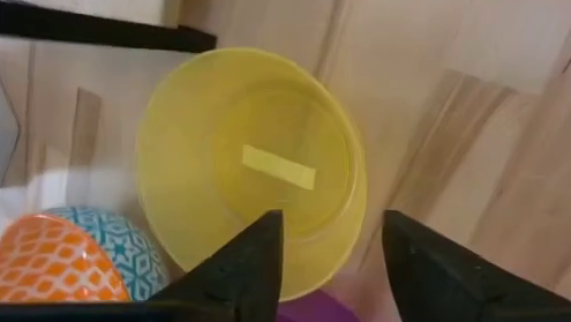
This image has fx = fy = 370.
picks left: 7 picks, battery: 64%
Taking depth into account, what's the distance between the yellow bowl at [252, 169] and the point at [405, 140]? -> 0.089 m
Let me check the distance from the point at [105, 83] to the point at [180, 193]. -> 0.101 m
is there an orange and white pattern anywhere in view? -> Yes, at the lower left.
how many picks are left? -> 7 picks
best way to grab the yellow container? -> Pinch the rim with one finger inside and one outside, and squeeze gently so it doesn't flex or tip.
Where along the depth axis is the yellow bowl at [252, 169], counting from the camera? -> 0.223 m
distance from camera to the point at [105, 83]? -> 0.255 m
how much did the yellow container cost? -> Can't tell the price from a photo.
